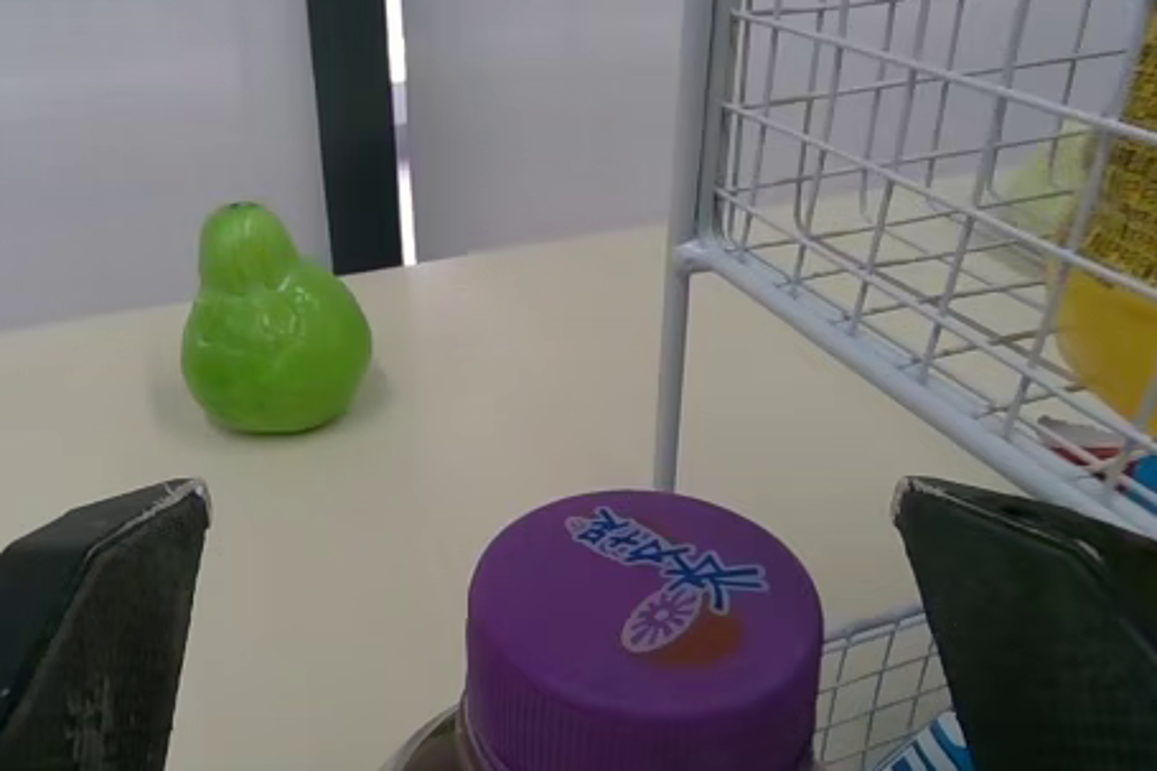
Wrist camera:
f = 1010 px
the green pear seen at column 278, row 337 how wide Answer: 7 centimetres
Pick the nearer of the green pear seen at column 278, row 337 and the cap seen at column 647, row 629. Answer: the cap
